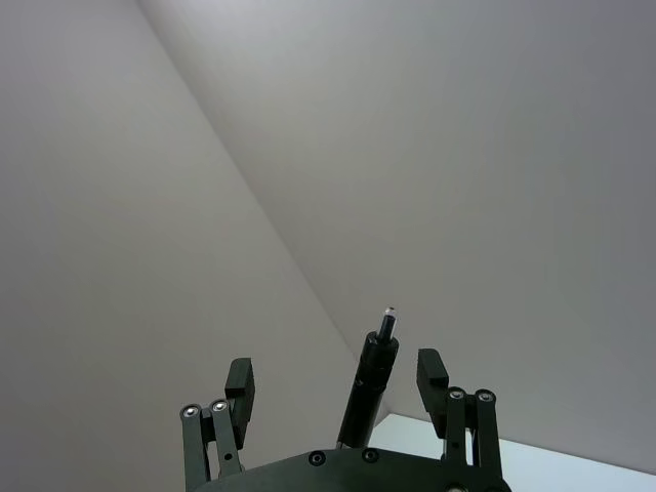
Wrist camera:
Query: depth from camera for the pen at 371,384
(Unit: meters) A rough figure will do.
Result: About 0.14m from the camera.
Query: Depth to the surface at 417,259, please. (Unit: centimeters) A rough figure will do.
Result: Roughly 52cm from the viewpoint.
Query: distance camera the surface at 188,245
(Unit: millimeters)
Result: Estimated at 686mm.
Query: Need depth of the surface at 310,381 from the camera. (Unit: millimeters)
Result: Depth: 754mm.
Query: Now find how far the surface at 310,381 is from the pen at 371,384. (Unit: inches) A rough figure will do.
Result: Best guess: 26in.
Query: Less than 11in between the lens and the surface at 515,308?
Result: no
